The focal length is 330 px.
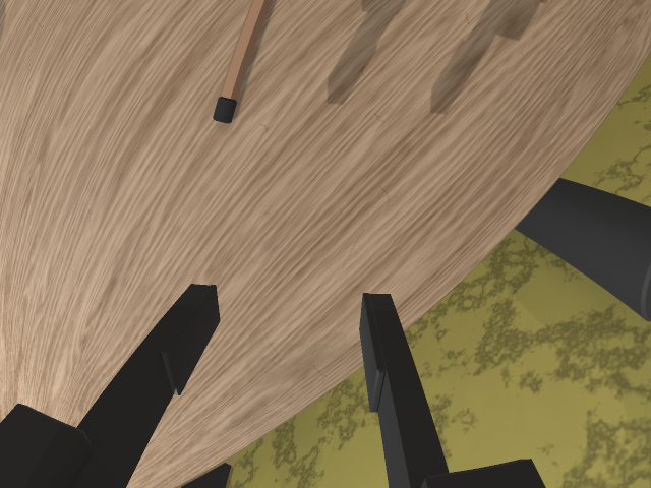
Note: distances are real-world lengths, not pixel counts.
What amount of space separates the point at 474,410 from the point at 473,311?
15.8 cm

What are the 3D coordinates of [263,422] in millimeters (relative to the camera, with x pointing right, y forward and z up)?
(-47, 221, -137)

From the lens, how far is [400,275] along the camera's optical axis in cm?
17.7

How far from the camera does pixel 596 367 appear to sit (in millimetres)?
217

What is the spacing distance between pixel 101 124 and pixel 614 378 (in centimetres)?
43.8

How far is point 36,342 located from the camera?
0.691 feet

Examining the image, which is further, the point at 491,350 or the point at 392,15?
the point at 491,350

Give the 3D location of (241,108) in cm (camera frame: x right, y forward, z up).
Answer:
(-4.2, 14.9, 6.8)

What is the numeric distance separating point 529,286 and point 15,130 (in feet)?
1.824

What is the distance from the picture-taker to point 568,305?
0.294 metres

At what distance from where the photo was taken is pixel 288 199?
0.164 m

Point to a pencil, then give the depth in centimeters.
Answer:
[240, 61], 13.3 centimeters

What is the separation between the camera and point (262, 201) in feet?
0.541

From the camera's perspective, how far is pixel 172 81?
14.4 centimetres

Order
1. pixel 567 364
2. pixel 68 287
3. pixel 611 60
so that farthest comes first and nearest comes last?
pixel 567 364, pixel 68 287, pixel 611 60

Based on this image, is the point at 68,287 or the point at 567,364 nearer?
the point at 68,287

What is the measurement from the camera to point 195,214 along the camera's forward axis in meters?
0.168

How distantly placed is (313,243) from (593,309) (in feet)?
1.027
